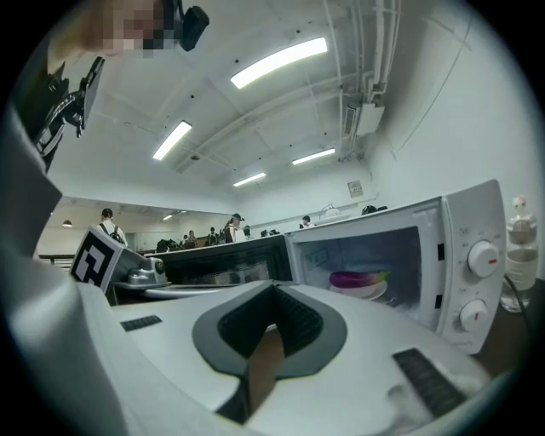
Input: Guess how far the pale plate near (369, 289) is from the lens.
Output: approximately 0.26 m
Input: Can you tell if the surface at (294, 162) is closer to the camera than the surface at (318, 283)? (yes/no)
Output: no
Input: Tell me the distance between the camera and the surface at (202, 163).
Output: approximately 3.54 m
